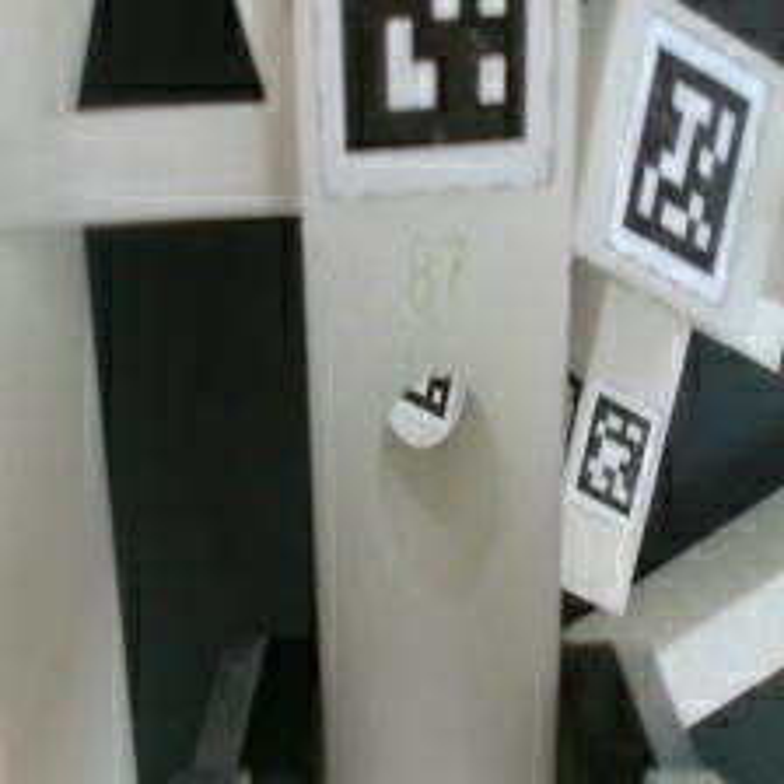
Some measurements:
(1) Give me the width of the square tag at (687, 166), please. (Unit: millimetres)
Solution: approximately 24 millimetres
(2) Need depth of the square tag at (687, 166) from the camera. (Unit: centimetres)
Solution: approximately 11.0 centimetres
